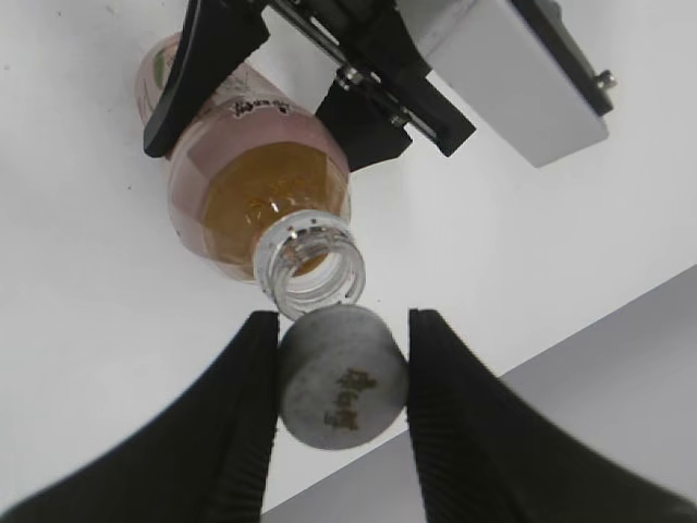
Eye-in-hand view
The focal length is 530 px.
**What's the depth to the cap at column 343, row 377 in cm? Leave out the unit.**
10.9

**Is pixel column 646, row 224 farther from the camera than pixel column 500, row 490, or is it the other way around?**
pixel column 646, row 224

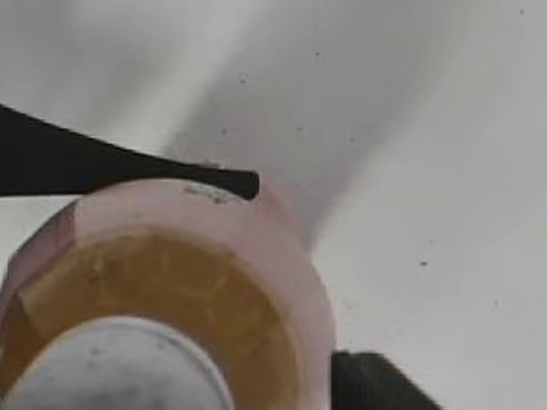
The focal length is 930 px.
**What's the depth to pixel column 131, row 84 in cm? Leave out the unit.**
31.0

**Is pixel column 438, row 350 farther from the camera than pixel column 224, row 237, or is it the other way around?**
pixel column 438, row 350

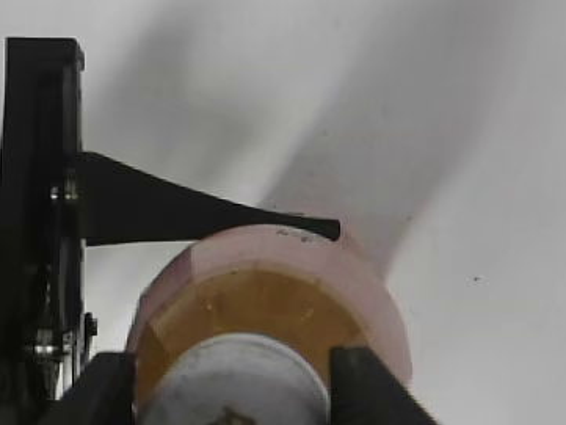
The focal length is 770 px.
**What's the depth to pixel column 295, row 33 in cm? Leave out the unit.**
31.7

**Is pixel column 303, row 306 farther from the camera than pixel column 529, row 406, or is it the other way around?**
pixel column 529, row 406

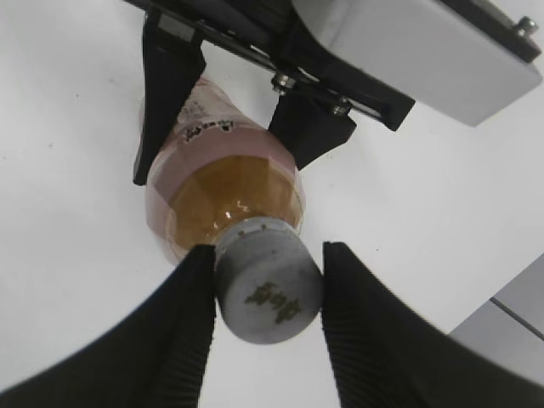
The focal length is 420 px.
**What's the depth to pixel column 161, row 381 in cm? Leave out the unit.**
6.7

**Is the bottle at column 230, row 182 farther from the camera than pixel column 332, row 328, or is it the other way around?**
bottle at column 230, row 182

